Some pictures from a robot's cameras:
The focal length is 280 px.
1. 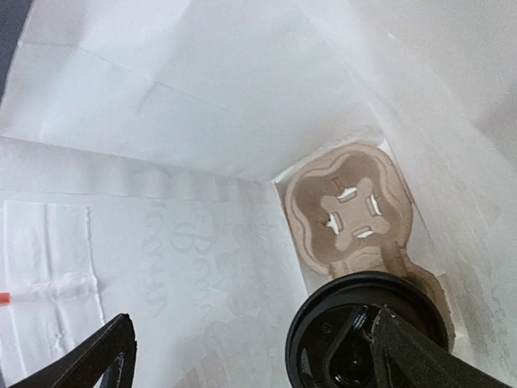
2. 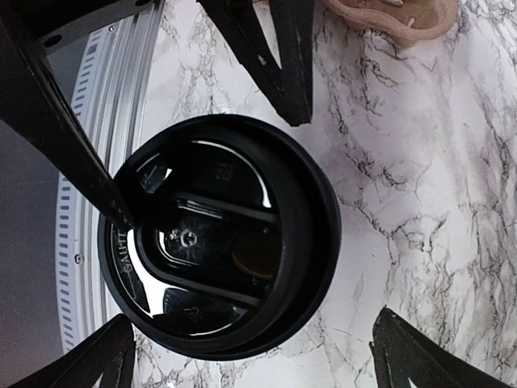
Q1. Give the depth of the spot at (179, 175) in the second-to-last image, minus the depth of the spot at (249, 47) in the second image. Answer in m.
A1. 0.187

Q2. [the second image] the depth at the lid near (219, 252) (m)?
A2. 0.080

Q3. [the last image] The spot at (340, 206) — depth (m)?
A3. 0.187

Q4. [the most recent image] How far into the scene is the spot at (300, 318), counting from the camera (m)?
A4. 0.077

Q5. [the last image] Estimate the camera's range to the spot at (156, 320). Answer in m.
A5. 0.079

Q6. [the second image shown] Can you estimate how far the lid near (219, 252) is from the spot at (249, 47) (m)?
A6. 0.079

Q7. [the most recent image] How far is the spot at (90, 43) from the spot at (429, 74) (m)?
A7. 0.388

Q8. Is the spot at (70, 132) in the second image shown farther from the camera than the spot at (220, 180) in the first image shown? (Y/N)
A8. N.

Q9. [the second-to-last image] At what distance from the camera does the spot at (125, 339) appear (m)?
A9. 0.084

